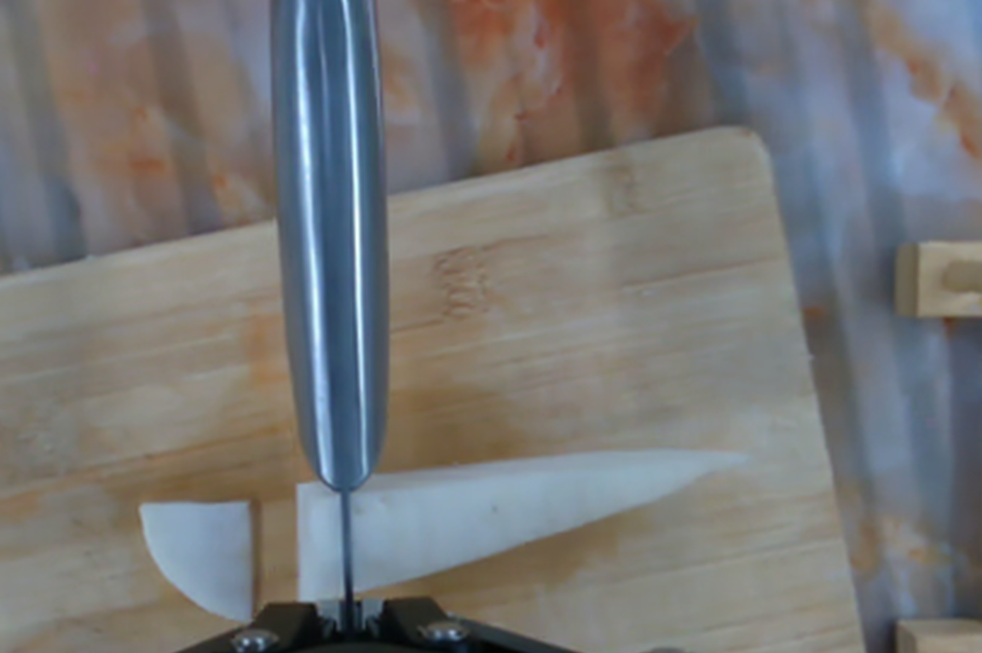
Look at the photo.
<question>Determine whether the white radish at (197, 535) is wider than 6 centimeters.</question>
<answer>no</answer>
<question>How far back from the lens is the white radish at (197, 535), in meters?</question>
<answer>0.309 meters</answer>
